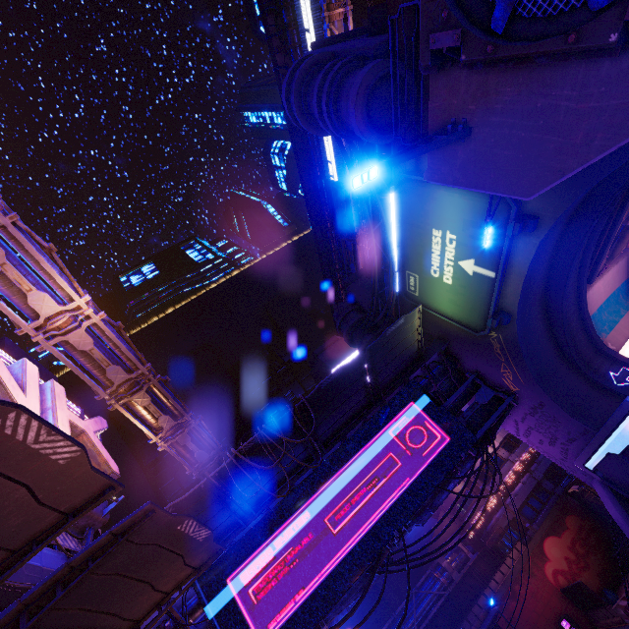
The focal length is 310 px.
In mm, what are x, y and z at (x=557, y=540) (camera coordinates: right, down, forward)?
(22901, 21235, 29609)

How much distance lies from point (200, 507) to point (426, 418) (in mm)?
11608

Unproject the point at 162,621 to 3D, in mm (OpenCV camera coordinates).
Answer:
(-6586, 13321, 13641)

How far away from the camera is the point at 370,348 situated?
15.2 meters

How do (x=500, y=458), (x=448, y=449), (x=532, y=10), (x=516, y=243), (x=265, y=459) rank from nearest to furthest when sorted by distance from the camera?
(x=532, y=10)
(x=516, y=243)
(x=265, y=459)
(x=448, y=449)
(x=500, y=458)

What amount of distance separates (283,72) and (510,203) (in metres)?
36.3

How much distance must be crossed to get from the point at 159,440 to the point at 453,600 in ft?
108

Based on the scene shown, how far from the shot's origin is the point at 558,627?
84.4 feet

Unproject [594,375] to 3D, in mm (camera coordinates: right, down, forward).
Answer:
(14572, 3201, 16391)

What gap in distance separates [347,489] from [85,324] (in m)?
14.5

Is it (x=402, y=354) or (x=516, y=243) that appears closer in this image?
(x=516, y=243)

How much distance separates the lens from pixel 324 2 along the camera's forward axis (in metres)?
29.2

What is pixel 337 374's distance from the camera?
14531mm

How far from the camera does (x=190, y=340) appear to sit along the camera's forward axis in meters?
73.2

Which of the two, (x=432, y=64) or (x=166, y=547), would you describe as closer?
(x=432, y=64)

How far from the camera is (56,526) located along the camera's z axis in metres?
5.54

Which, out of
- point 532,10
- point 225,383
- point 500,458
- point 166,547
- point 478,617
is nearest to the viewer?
point 532,10

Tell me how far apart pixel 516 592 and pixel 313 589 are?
87.0ft

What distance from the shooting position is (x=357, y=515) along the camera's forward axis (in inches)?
570

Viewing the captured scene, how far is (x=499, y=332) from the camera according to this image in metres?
16.1

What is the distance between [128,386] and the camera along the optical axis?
1762 cm

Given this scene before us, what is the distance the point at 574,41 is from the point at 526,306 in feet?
42.2
